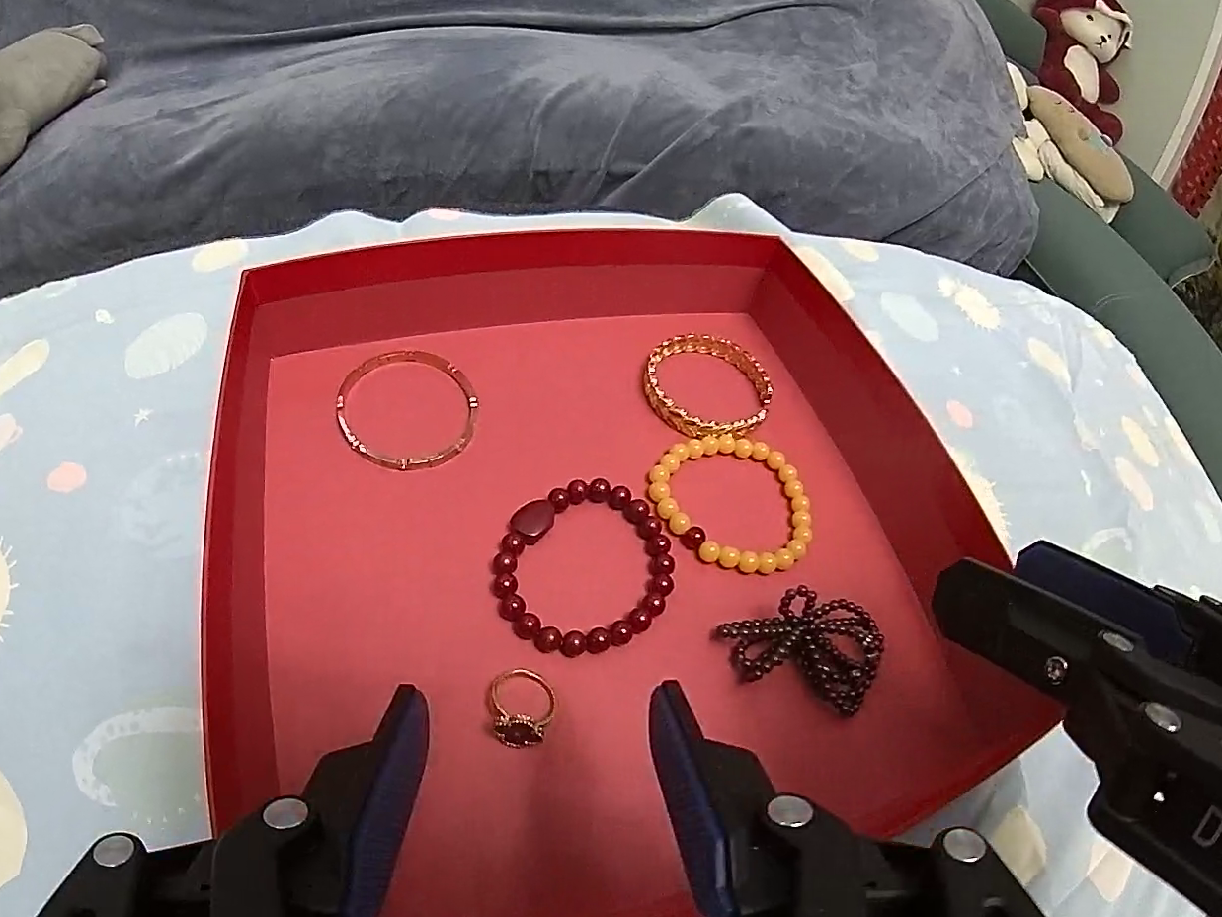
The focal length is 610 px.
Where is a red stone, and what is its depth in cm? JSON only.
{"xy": [522, 708], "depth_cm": 17.5}
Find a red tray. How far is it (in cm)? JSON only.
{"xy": [237, 529], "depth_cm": 16.7}
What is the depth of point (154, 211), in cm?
57.5
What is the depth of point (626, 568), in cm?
20.4
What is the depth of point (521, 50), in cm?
65.9
